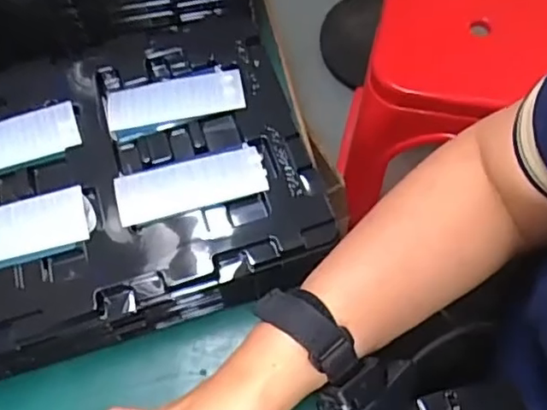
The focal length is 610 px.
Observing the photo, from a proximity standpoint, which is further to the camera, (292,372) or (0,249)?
(0,249)

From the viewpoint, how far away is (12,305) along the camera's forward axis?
1.257ft

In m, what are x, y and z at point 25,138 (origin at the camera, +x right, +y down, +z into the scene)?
(-0.179, -0.048, 0.446)

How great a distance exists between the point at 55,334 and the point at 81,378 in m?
0.04

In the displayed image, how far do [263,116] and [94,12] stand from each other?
168mm

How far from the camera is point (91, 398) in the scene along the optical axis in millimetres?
408

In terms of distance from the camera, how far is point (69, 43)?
51.1 cm

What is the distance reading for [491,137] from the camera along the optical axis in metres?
0.37

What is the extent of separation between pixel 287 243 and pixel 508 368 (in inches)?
7.16

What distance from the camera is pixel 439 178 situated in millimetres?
376

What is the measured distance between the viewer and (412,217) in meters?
0.37

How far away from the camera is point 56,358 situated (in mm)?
412

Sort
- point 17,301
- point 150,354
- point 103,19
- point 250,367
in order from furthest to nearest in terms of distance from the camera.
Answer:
point 103,19, point 150,354, point 17,301, point 250,367

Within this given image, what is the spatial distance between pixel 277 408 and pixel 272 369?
0.02m

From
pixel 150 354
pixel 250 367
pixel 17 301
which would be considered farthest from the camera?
pixel 150 354

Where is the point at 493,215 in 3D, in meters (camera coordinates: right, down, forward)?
(0.134, 0.006, 0.366)

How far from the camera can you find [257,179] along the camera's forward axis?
42.1 cm

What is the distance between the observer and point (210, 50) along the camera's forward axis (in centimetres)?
53.9

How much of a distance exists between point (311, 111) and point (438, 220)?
0.97 m

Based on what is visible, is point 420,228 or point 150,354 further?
point 150,354

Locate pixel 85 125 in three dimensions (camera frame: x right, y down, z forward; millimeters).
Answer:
(-137, -58, 450)

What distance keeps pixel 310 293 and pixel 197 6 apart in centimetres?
27.3

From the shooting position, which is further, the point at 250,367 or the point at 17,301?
the point at 17,301
